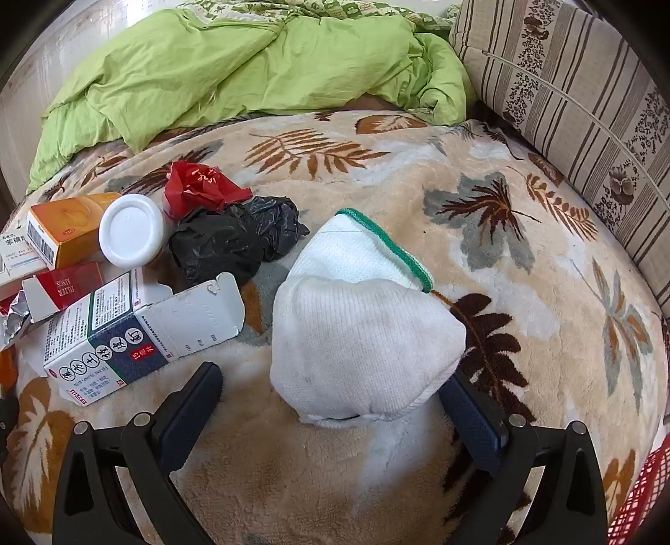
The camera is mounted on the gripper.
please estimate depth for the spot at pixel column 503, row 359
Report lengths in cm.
10.5 centimetres.

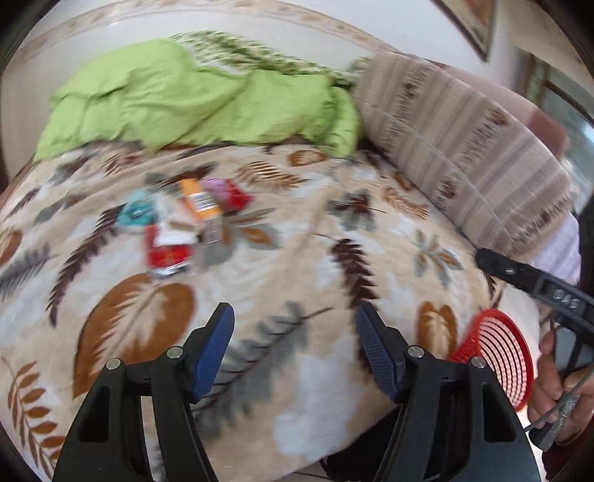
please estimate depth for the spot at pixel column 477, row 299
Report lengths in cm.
32.7 centimetres.

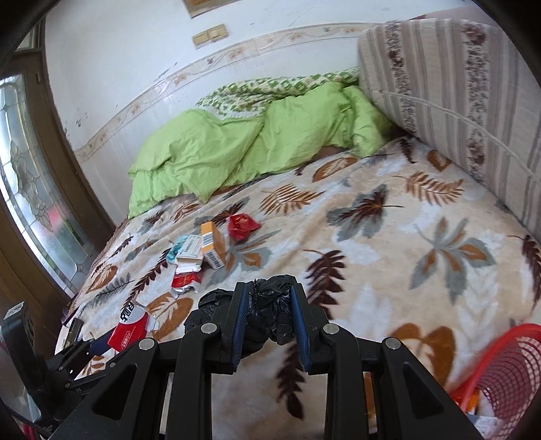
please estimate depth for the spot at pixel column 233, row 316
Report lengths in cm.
8.8 centimetres.

